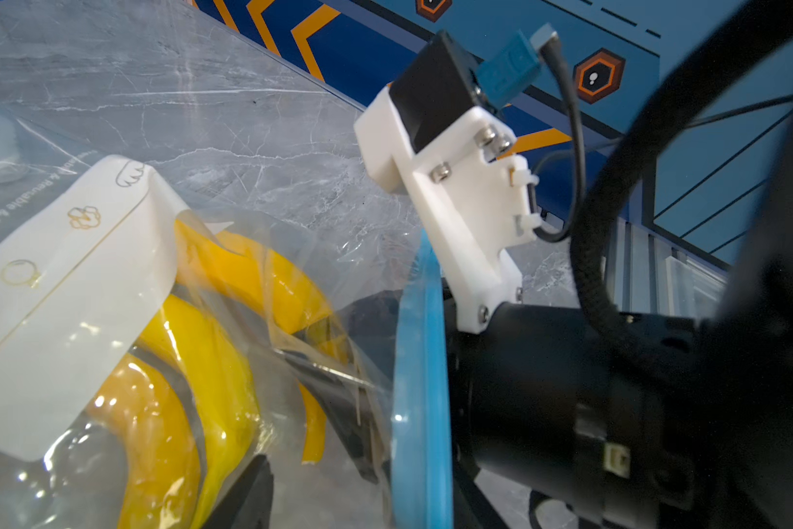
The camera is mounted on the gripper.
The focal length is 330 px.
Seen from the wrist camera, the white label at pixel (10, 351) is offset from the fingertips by 5.3in left.
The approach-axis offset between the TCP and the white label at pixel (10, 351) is 1.6in.
